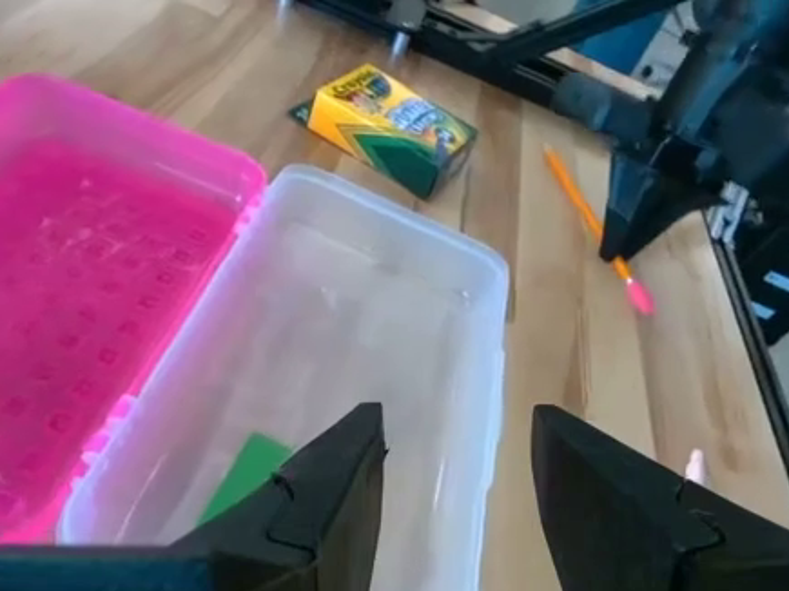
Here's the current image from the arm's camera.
> If you want to line up with the green eraser, is it a left or a right move?
left
> Left or right: which way must the jaws travel to line up with the orange pencil?
right
> In the tool frame, what's the up-or-down component of the offset to the green eraser from the tool axis?
70 millimeters down
